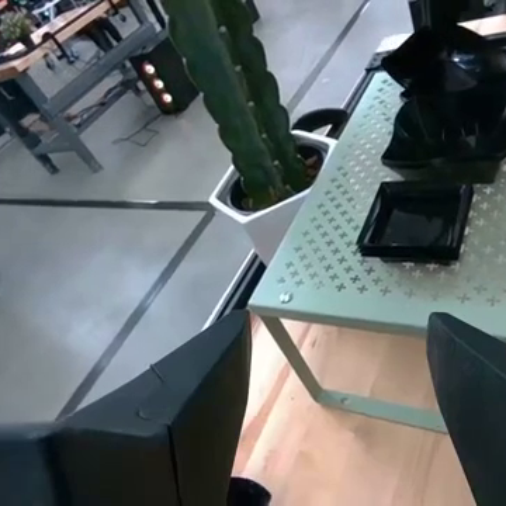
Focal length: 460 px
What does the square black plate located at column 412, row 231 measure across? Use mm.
64
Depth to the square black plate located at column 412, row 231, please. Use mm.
293
